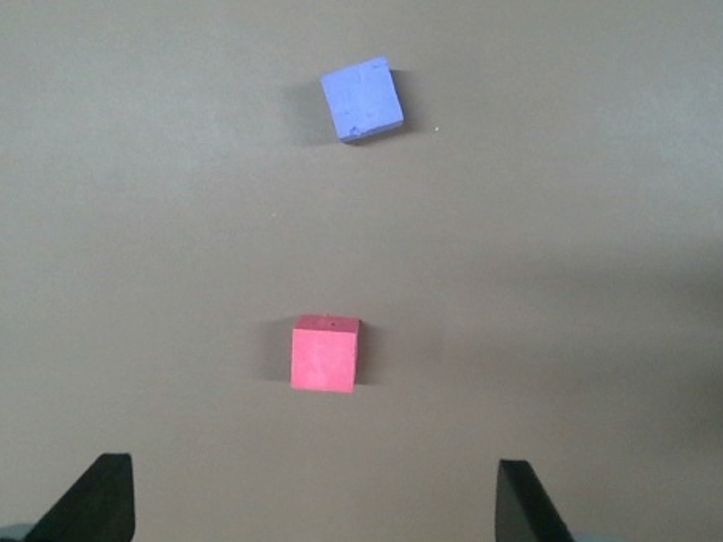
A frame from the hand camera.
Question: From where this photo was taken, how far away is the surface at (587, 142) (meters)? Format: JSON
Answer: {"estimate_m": 0.604}

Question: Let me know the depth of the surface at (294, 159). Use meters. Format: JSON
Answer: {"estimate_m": 0.615}

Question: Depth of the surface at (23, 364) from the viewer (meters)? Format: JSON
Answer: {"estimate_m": 0.655}

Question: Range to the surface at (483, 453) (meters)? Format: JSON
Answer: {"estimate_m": 0.653}

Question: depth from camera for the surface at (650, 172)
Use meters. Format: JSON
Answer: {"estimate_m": 0.606}

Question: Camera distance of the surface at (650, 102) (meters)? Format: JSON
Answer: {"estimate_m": 0.596}

